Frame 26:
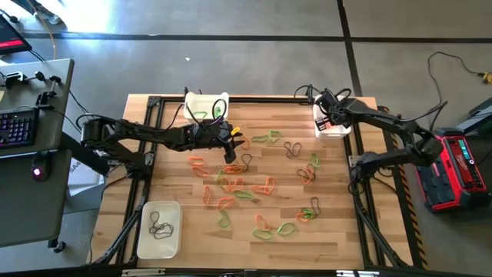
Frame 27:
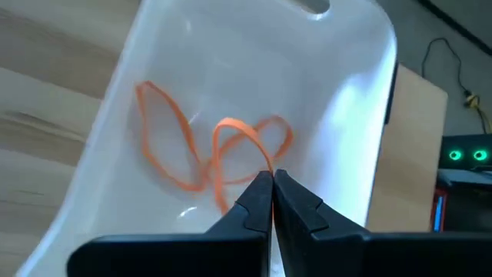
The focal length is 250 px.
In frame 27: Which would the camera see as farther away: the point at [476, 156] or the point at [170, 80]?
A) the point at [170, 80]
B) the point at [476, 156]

B

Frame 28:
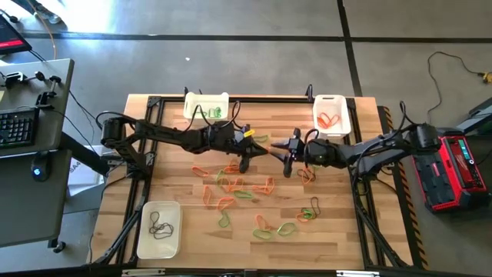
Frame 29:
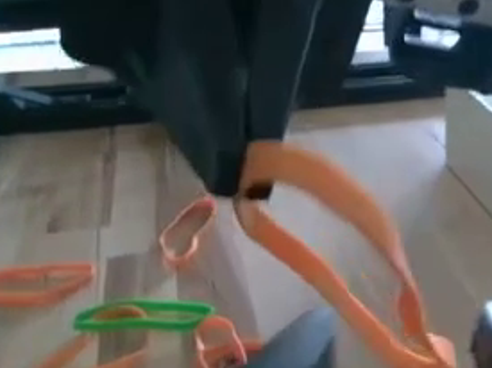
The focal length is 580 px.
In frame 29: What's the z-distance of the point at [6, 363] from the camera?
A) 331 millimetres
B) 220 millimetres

A

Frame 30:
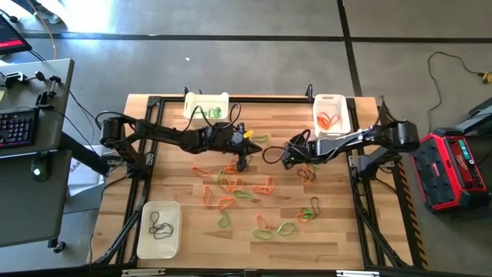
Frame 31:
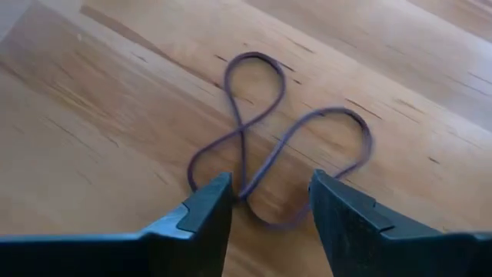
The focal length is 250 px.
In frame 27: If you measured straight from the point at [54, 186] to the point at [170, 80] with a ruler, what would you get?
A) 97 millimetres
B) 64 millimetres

A

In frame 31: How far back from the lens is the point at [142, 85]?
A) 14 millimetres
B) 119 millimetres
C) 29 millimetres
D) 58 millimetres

B

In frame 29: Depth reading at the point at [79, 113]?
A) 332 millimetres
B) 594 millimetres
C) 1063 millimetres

B

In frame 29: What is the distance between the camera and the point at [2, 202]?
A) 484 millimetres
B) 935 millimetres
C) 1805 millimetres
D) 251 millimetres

A

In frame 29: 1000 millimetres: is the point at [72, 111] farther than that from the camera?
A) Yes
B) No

B

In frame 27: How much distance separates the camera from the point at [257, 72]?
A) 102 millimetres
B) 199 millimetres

B

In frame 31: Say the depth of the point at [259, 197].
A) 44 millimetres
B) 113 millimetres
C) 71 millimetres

B

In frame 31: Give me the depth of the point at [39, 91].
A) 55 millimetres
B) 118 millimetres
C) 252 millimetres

B

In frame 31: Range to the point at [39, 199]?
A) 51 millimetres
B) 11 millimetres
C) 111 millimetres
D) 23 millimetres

C

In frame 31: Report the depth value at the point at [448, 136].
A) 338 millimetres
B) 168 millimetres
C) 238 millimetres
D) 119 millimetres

D

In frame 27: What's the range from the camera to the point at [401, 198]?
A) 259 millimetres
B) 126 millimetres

A

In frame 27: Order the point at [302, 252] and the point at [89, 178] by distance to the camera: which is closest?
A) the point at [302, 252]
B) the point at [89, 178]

A

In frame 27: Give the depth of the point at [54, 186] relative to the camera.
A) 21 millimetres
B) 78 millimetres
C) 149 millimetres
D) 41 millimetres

C

